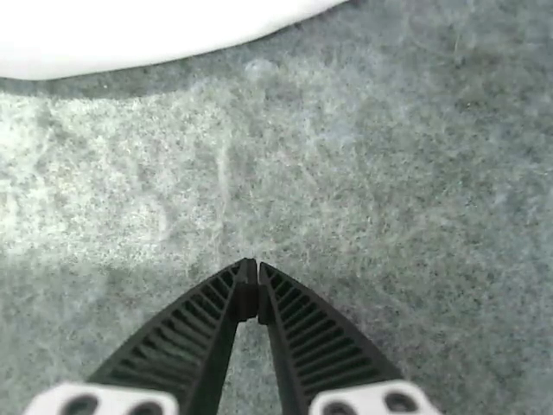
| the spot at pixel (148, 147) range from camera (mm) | 143 |
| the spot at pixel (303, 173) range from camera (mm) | 140 |
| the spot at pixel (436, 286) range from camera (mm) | 135 |
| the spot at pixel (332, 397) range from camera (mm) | 72 |
